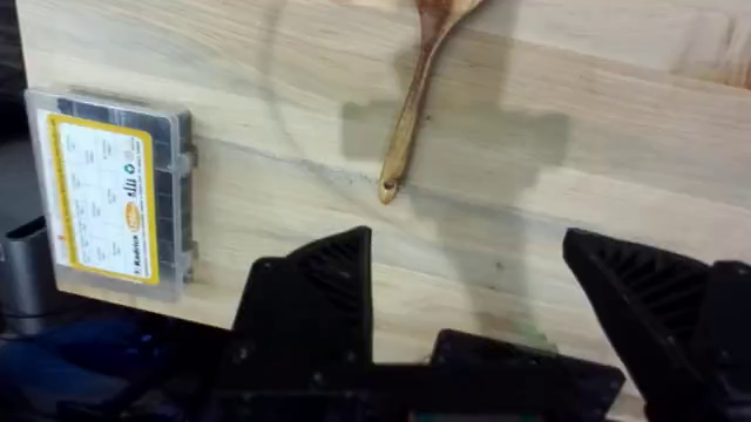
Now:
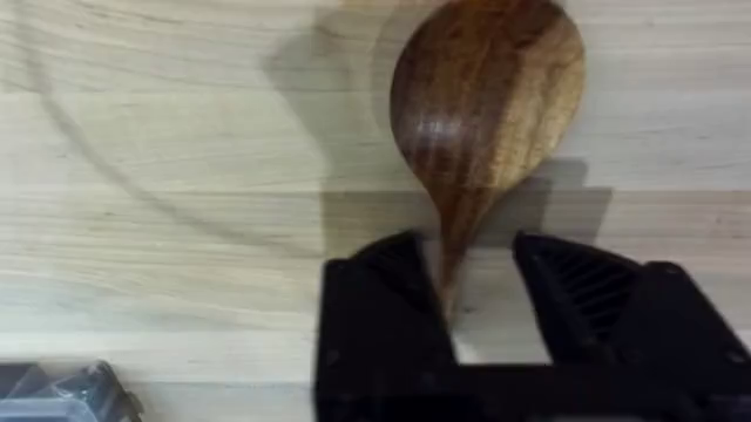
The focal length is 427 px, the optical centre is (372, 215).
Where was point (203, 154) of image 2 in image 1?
out of view
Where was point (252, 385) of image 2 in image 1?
[279, 156]
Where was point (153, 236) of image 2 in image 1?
[258, 19]
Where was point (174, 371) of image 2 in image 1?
[232, 132]
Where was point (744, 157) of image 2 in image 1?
[595, 36]
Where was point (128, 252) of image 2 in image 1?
[239, 27]
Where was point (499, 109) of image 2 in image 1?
out of view
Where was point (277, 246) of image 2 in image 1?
[326, 42]
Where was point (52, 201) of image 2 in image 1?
out of view
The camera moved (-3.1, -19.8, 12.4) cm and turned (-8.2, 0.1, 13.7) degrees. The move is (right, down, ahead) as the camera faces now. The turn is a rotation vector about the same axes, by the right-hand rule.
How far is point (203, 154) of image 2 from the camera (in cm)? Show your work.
In image 1: out of view, so can't triangulate
Estimated depth ~ 18.8 cm
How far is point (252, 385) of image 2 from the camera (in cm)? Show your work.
In image 1: (279, 156)
Lens distortion: small
Without the rotation = (279, 156) rotated by (8.2, -0.1, -13.7) degrees = (257, 117)
Parallax in y = 117 - 385 = -268 px
Pixels from centre = 117 - 215 = -98 px
Depth = (focal length * move down - pixels from centre * move ahead) / parallax = (427 * (-19.8) - (-98) * 12.4) / (-268) = (-8454.6 - (-1215.2)) / (-268) = -7239.4 / (-268) = 27.0 cm
